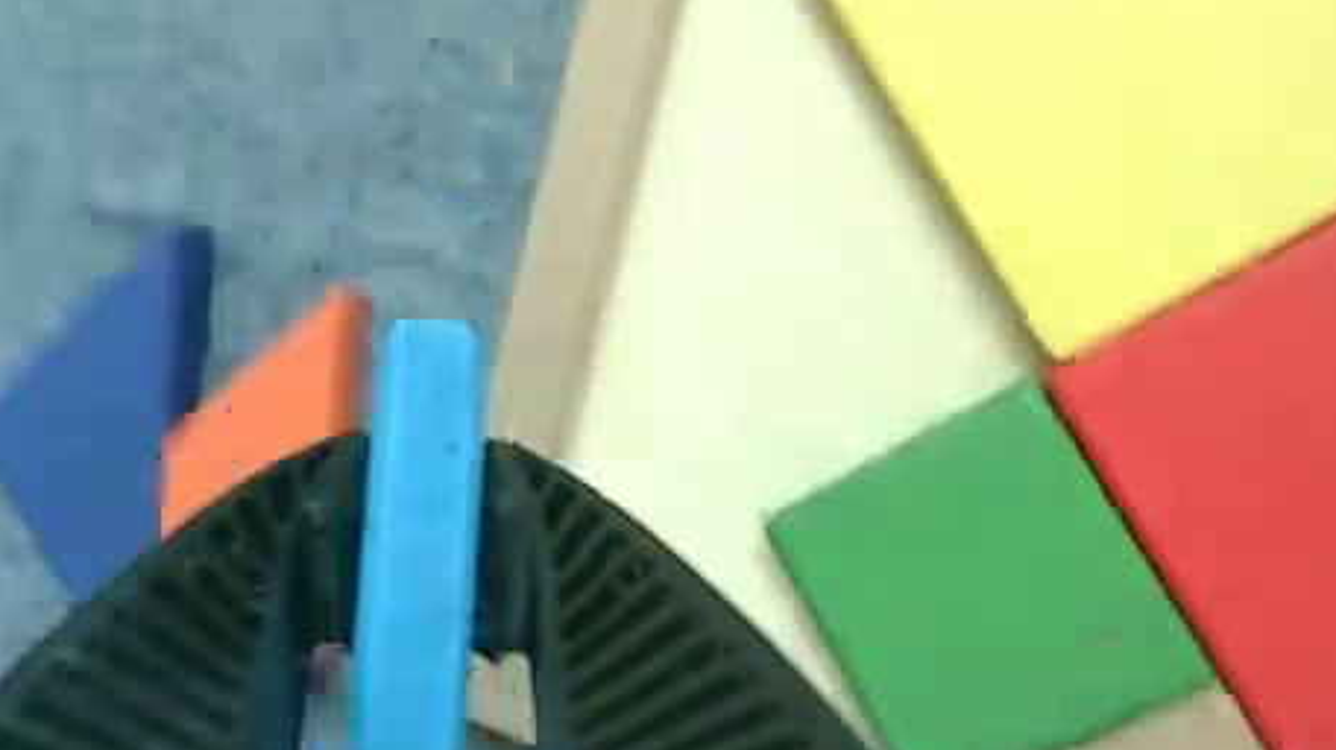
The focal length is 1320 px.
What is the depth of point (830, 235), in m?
0.163
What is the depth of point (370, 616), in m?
0.109
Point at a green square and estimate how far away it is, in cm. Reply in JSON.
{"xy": [988, 590], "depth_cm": 14.9}
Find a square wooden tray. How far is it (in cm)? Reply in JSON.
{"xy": [602, 77], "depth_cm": 16.7}
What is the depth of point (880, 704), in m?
0.151
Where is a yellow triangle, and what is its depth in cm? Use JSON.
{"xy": [1111, 77], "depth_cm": 14.7}
